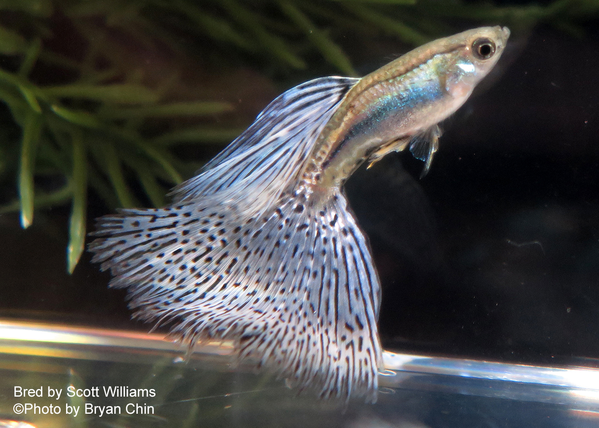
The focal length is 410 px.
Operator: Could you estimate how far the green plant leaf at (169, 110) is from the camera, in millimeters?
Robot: 52 mm.
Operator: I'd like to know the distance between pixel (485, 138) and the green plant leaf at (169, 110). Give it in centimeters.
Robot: 4.1 cm.
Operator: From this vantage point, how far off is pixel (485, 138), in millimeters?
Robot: 52 mm.
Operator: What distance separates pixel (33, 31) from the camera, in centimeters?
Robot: 5.1 cm.
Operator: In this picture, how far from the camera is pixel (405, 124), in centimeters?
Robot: 3.6 cm.
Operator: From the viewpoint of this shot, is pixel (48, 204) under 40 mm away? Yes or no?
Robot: No.
